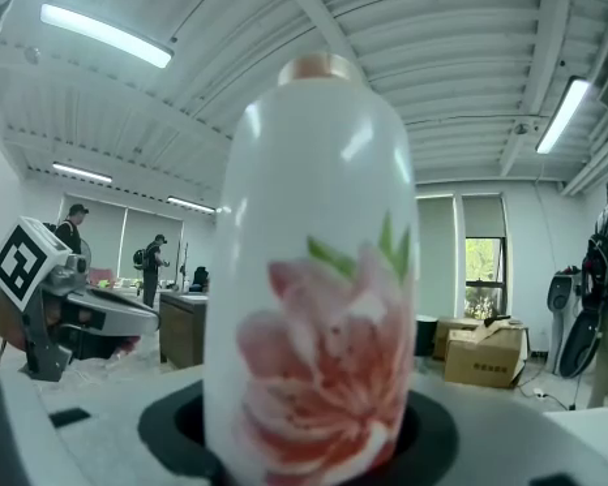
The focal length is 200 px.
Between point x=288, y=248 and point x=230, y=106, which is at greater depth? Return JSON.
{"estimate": "point x=230, y=106"}
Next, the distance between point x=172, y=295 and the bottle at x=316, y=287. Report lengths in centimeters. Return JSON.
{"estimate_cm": 192.0}
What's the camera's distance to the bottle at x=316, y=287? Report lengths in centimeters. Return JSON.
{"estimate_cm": 7.2}
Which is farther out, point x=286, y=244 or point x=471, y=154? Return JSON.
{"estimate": "point x=471, y=154"}
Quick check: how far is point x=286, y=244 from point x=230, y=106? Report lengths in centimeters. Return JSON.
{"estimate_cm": 260.5}
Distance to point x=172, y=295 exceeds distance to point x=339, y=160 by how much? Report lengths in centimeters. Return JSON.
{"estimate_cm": 144.9}
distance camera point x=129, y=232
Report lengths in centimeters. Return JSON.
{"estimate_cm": 427.1}
